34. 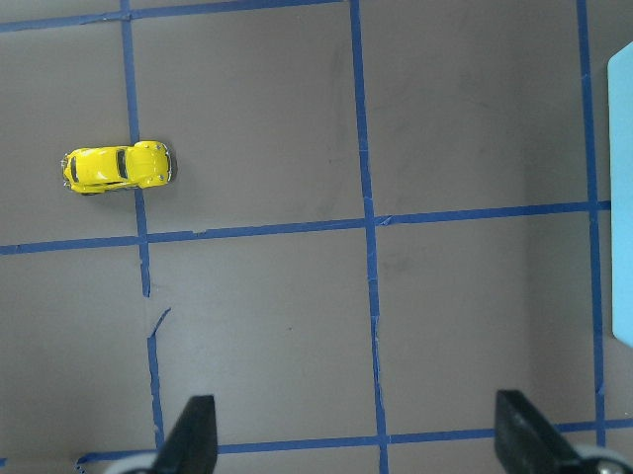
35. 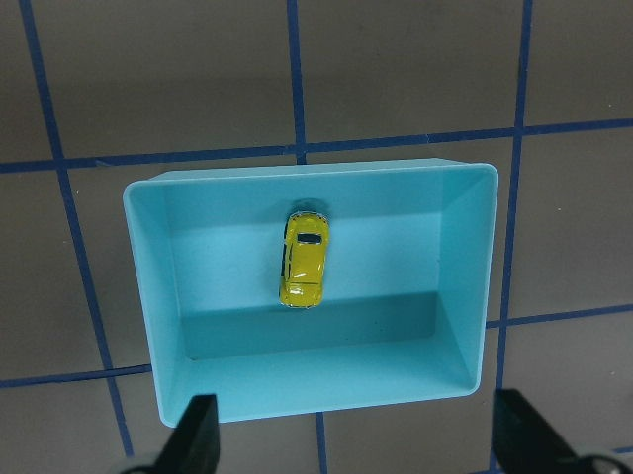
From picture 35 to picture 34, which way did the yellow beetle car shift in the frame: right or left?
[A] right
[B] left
[B]
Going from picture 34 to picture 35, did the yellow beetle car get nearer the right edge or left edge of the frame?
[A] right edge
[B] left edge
[A]
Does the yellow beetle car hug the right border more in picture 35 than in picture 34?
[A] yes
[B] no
[A]
